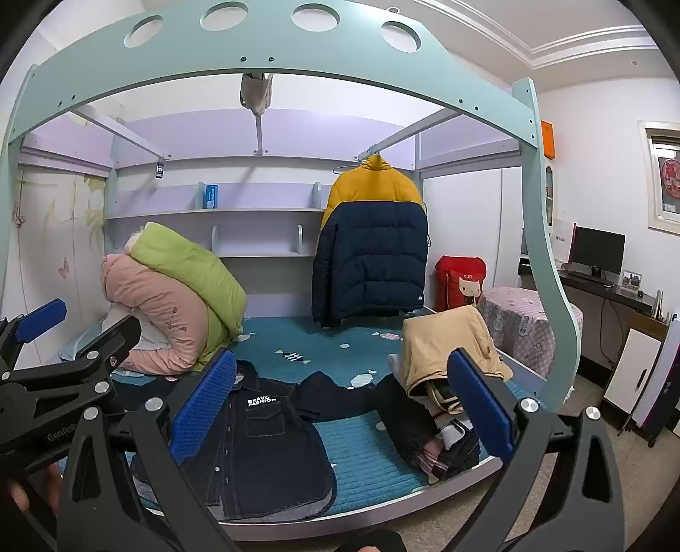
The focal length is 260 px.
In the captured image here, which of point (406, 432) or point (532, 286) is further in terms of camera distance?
point (532, 286)

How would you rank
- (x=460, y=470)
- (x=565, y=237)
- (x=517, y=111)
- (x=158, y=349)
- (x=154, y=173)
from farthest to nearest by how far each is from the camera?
(x=565, y=237) → (x=154, y=173) → (x=158, y=349) → (x=517, y=111) → (x=460, y=470)

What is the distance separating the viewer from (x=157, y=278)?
797 millimetres

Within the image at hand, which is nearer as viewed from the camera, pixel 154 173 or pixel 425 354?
pixel 425 354

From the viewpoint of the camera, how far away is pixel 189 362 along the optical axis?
78.8 centimetres

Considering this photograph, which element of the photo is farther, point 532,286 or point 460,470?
point 532,286

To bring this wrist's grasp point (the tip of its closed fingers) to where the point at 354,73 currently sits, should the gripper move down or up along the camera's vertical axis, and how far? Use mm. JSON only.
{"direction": "up", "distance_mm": 496}

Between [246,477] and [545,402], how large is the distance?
986 mm

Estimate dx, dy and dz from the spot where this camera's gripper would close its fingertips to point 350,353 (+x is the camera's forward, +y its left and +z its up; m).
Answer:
(0.974, -0.043, -0.291)

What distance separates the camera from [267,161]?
128.3cm

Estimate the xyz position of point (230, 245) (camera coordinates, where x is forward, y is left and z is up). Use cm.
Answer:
(128.3, 57.2, 16.7)

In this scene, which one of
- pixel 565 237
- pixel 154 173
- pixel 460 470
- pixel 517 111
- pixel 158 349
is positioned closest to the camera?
pixel 460 470

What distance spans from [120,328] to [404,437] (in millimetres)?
594

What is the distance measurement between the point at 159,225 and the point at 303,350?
84.0 centimetres

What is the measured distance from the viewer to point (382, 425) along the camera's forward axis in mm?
670

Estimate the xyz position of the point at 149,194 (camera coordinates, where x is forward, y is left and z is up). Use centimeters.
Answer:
(111.5, 105.5, 45.8)

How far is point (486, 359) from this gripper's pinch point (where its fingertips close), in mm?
534

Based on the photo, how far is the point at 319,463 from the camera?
1.698ft

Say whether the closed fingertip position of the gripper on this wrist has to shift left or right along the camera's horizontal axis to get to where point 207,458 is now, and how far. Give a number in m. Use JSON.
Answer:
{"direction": "left", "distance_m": 0.333}

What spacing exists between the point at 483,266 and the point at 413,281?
0.836 m

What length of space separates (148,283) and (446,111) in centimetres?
115.1

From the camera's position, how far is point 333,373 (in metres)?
0.947

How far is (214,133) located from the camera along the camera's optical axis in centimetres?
112.9

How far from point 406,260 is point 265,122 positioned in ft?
3.400

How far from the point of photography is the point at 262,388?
801 mm

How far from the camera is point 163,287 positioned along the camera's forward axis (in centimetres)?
79.1

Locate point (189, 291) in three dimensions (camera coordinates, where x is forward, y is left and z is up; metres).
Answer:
(0.858, 0.557, -0.053)
